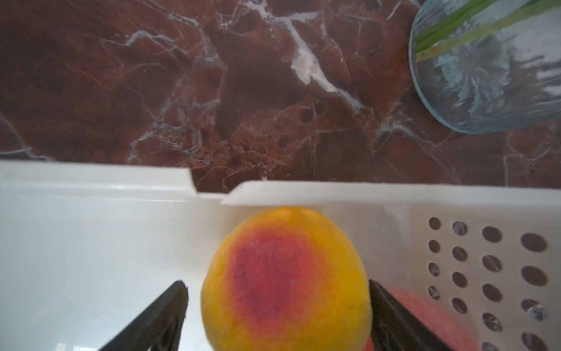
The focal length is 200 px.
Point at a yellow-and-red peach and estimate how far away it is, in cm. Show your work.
Position in the image: (285, 280)
Edges: (205, 278), (368, 278)
Size in the image = 368 - 205 = 163 px
Actual size ≈ 6.3 cm
Depth = focal length × actual size / size in the image = 200 × 6.3 / 163 = 7.7 cm
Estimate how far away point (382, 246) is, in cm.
14.8
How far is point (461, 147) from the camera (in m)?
0.17
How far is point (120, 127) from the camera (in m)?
0.12
